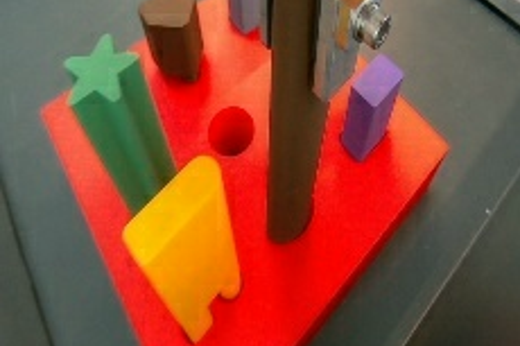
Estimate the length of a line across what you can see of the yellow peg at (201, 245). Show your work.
Physical size ≈ 4.4 cm
Opposite edges: (150, 280), (231, 226)
Apparent size = sqrt((231 - 150)^2 + (280 - 226)^2) = 97 px
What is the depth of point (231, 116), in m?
0.290
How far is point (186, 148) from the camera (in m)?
0.266
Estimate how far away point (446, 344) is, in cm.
21.6
